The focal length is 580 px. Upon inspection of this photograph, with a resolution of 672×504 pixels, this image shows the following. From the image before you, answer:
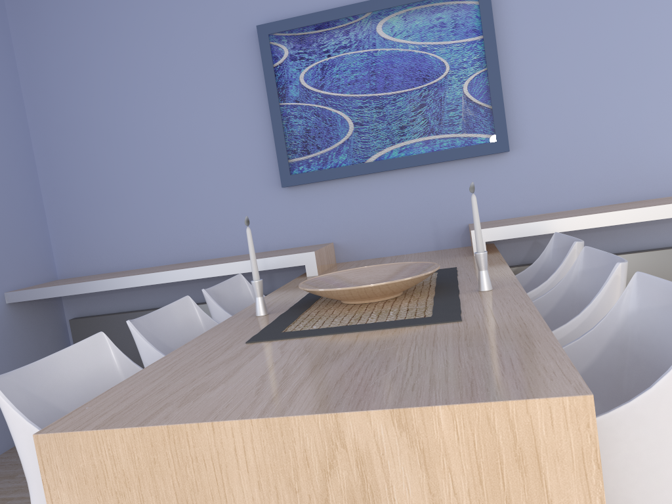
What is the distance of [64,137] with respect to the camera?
11.8 feet

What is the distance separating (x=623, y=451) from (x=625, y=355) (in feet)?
1.47

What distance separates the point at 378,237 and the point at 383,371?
2.15 meters

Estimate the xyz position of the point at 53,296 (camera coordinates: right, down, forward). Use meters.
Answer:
(-1.57, 0.25, 3.23)

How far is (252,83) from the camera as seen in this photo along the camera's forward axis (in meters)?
3.33

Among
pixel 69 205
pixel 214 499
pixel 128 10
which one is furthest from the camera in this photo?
pixel 69 205

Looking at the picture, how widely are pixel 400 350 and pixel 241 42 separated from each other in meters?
2.56

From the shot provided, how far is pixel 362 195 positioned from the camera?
3282 millimetres

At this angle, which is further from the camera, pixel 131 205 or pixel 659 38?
pixel 131 205

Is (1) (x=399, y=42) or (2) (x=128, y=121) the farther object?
(2) (x=128, y=121)

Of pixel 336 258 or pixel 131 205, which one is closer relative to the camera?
pixel 336 258

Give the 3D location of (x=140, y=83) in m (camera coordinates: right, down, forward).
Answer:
(-1.17, -1.01, 3.47)

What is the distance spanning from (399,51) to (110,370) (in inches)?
87.0

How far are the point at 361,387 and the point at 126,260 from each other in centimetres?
288

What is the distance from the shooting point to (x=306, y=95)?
3212 millimetres

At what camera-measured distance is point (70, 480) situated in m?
1.10

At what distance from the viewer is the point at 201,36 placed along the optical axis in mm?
3362

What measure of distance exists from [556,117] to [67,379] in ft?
8.51

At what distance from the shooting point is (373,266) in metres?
2.26

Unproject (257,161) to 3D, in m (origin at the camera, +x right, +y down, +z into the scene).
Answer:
(-0.46, -0.53, 3.38)

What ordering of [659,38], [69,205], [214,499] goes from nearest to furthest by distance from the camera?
[214,499], [659,38], [69,205]

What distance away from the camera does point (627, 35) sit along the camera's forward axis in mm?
2924

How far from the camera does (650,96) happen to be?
9.63 ft
